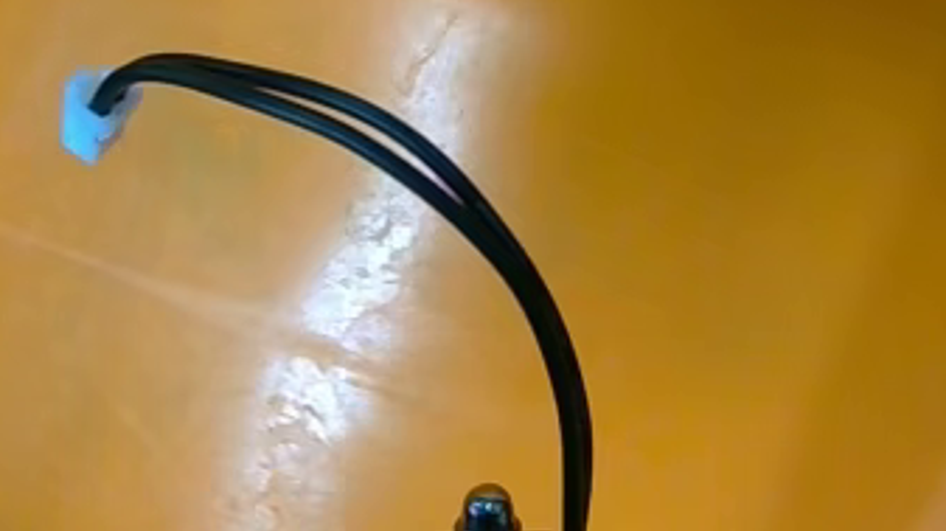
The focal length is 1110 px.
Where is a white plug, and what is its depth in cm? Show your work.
Location: (88, 136)
Opposite edges: (62, 96), (120, 130)
Span in the image = √((120 - 62)² + (130 - 96)²) = 67 px
Actual span ≈ 1.4 cm
Depth = focal length · actual span / span in the image = 1110 · 1.4 / 67 = 23.2 cm
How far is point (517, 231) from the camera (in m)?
0.221
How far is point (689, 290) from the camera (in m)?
0.220
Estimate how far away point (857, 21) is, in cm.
20.8
